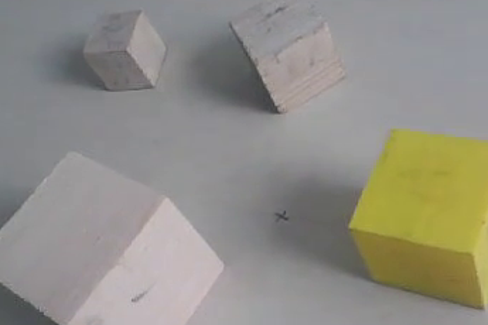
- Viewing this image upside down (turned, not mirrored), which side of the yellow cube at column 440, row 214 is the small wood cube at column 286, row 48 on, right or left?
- Right.
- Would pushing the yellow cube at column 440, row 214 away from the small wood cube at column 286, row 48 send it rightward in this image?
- Yes.
